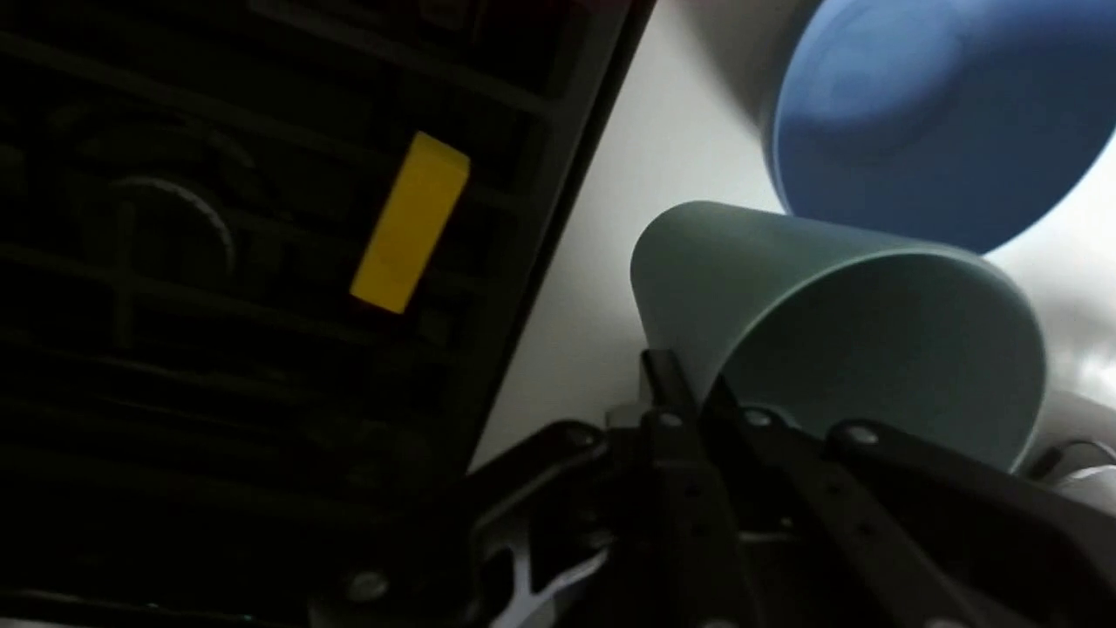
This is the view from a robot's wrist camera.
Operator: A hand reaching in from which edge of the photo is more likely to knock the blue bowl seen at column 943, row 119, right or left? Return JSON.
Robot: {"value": "right"}
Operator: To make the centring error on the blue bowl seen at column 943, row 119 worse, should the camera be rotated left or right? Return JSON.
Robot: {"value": "left"}
